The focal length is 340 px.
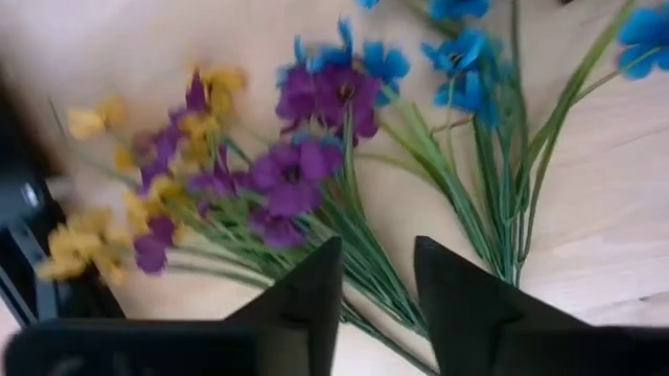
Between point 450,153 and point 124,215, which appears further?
point 124,215

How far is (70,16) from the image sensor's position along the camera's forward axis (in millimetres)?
212

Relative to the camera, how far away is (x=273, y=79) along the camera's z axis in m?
0.20

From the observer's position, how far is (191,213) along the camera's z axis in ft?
0.65

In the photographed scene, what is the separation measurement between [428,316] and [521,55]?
0.517 ft

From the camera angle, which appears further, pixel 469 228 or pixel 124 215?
pixel 124 215

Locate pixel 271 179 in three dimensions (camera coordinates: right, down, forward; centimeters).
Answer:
(-3.2, -0.6, 16.4)

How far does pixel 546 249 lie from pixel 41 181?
0.34m

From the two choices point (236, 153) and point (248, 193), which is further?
point (236, 153)

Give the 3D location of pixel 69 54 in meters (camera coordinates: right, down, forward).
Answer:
(-0.175, -0.089, 0.219)

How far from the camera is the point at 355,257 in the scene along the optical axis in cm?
20.7

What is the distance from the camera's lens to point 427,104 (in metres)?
0.20

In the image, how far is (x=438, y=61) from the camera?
0.604 ft

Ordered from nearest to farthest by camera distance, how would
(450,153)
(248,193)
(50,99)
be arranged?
1. (248,193)
2. (450,153)
3. (50,99)

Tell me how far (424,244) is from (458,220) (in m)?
0.12

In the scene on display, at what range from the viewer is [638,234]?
0.643 feet

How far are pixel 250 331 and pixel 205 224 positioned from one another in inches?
7.03

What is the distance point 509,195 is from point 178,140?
191 millimetres

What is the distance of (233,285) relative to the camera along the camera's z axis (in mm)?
252

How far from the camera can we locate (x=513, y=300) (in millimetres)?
63

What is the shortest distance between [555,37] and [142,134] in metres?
0.25

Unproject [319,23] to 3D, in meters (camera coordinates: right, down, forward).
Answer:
(-0.010, -0.096, 0.192)

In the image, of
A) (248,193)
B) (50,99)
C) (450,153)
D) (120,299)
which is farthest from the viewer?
(120,299)
